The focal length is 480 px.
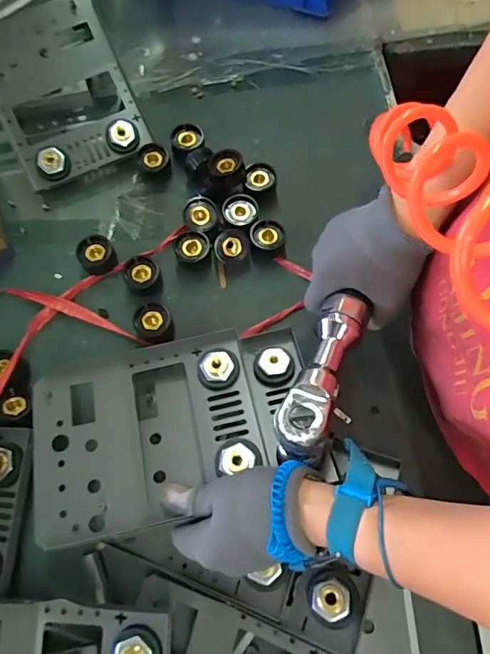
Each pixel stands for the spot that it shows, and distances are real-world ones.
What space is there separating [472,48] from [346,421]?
527mm

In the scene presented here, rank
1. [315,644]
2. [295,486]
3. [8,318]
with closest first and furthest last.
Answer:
[295,486]
[315,644]
[8,318]

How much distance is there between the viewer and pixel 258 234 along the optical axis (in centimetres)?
50.2

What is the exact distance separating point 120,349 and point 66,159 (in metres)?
0.239

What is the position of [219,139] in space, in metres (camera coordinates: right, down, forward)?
(-0.031, -0.225, 0.571)

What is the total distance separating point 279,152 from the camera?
56.3 cm

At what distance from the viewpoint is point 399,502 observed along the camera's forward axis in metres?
0.302

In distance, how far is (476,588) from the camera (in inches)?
9.99

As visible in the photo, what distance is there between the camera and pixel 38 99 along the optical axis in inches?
22.05

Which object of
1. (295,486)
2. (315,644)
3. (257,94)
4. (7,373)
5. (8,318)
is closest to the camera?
(295,486)

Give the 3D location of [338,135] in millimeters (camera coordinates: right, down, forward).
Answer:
(112, -230, 569)

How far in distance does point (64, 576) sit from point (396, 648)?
11.45 inches

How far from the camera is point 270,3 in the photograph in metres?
0.632

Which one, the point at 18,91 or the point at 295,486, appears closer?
the point at 295,486

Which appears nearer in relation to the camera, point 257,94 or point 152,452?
point 152,452

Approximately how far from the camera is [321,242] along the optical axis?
0.401m

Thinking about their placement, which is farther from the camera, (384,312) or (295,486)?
(384,312)

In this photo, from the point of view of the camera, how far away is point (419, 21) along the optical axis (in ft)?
2.047

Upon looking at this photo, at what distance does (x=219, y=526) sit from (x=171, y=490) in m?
0.048

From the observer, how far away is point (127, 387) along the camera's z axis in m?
0.430

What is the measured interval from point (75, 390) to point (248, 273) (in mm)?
213

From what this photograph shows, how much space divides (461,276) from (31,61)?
22.04 inches

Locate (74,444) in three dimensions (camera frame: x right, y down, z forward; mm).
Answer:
(-143, 99, 400)
